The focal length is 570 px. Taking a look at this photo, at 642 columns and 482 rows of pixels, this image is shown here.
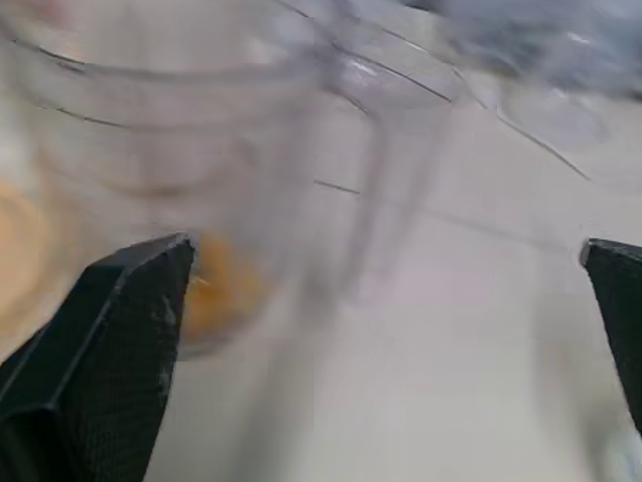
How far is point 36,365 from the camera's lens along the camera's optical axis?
0.061 metres

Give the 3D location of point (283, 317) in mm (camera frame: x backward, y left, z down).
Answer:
(-330, 22, 44)

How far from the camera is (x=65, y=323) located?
66mm

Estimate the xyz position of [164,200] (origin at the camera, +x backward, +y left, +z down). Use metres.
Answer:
(-0.213, 0.060, -0.016)

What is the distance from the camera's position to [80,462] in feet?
0.200

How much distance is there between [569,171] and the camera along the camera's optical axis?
483mm

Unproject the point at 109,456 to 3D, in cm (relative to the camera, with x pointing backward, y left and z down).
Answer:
(-6.6, 2.5, 2.5)

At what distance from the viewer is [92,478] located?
0.063 metres

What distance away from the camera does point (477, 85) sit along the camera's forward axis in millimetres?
548

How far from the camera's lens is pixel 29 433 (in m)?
0.057

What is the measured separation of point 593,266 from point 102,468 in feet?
0.274

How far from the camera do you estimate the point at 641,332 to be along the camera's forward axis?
0.085 m

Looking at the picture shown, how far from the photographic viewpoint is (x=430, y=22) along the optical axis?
2.027 ft
